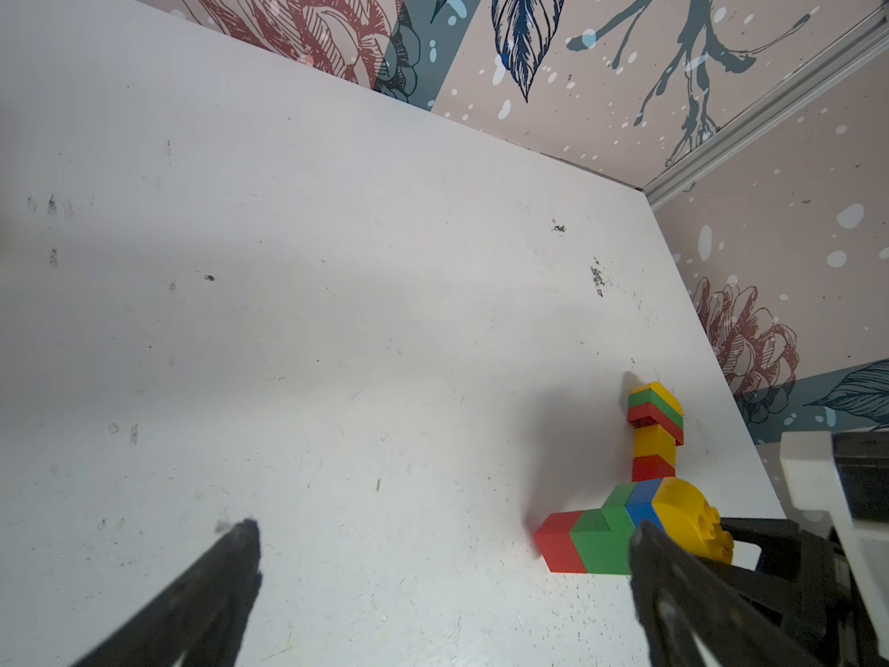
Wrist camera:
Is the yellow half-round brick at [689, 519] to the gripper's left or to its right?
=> Right.
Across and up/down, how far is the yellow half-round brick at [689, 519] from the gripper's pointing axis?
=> Move 15.7 cm to the right and 12.1 cm down.
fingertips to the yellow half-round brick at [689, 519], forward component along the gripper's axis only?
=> 9.7 cm more.
